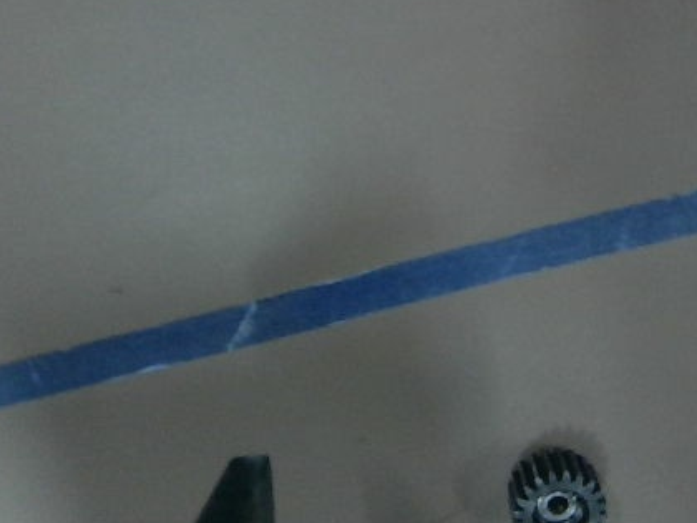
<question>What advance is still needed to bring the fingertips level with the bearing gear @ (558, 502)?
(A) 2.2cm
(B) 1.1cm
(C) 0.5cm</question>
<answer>A</answer>
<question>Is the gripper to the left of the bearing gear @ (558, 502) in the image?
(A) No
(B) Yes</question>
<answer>B</answer>
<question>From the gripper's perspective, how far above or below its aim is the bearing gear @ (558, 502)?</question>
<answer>1.9cm down</answer>
